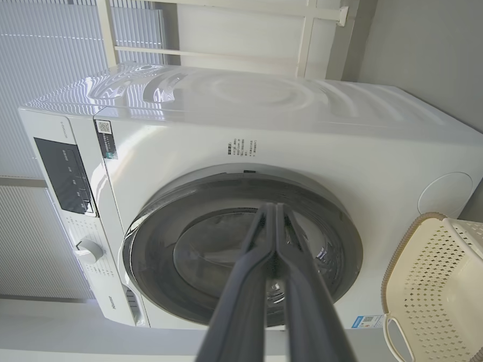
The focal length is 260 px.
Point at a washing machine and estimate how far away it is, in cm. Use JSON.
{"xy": [174, 145], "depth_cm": 40.4}
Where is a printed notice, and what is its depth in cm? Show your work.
Pixel: (241, 146)
Endpoints: (227, 146), (257, 148)
Span in pixels = √((257 − 227)² + (148 − 146)²) = 30 px
Actual span ≈ 4.6 cm
Distance = focal length × actual span ÷ span in pixels = 260 × 4.6 ÷ 30 = 39.9 cm
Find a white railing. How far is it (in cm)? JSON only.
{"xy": [306, 11], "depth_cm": 101.2}
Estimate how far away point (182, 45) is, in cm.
110.0
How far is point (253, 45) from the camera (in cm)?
110.9
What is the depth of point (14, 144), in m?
1.292
